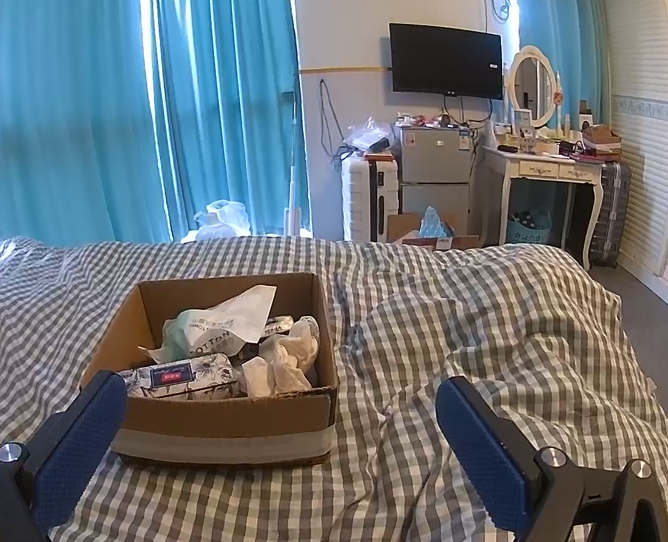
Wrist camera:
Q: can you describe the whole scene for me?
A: it's a bedroom with a checked cover spread over the bed and an open cardboard box of packs and crumpled plastic sitting on it. behind the bed there are bright blue curtains, a wall-mounted tv, a small fridge, suitcases and a white dressing table with an oval mirror. two dark gripper fingers with blue pads reach in from the bottom of the view.
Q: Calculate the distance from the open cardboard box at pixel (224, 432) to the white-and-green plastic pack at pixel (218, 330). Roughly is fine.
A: Close to 10 cm.
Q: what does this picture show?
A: a gripper's view of an open cardboard box of soft packs on a checked bed, in a room with blue curtains and a tv on the wall.
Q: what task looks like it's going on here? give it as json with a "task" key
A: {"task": "picking items out of or putting them into a cardboard box on a bed"}
